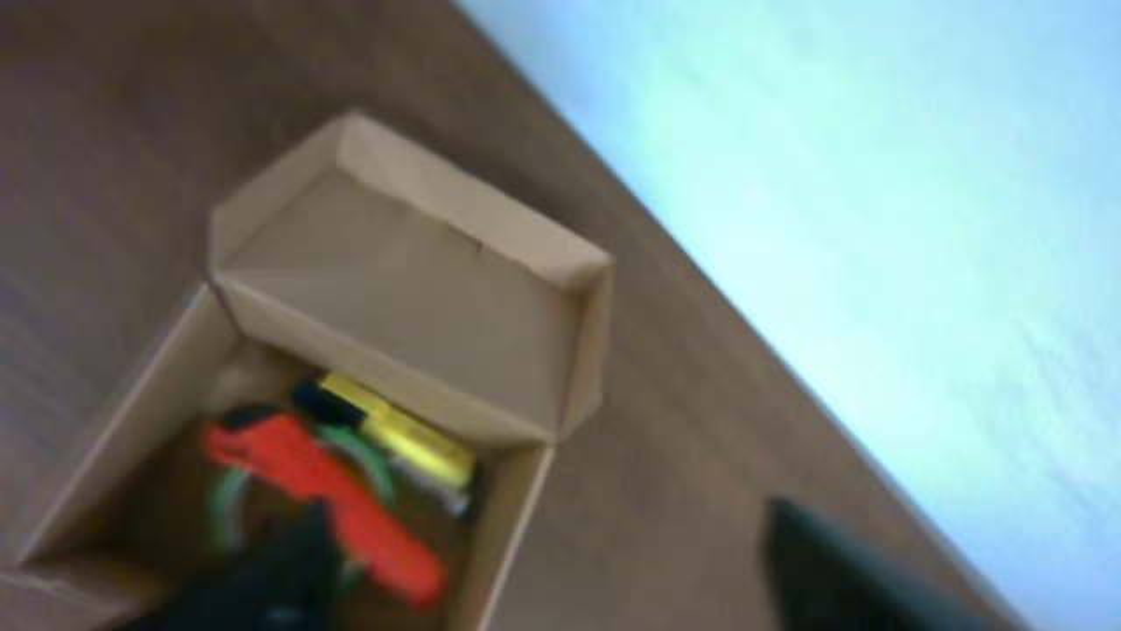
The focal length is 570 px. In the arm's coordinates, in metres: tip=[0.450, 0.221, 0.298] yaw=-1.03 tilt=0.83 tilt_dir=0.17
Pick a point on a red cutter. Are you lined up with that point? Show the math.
Red cutter: pixel (258, 439)
Going straight down, the gripper lands at: (385, 509)
Offset right in the image ≈ -0.074 m
Offset up in the image ≈ 0.035 m
Image right, in the arm's axes = (cos(yaw), sin(yaw)) = (cos(-1.03), sin(-1.03)) = (0.515, -0.857)
Image up, in the arm's axes = (-sin(yaw), cos(yaw)) = (0.857, 0.515)
Move = offset right × image right + offset up × image up = -0.074 × (0.515, -0.857) + 0.035 × (0.857, 0.515) = (-0.008, 0.081) m
Target = tip + move = (0.450, 0.221) + (-0.008, 0.081) = (0.442, 0.302) m
Length of the move = √((-0.008)² + 0.081²) = 0.081 m
Lined up (within 0.02 m)? 0.081 ≥ 0.02, so no
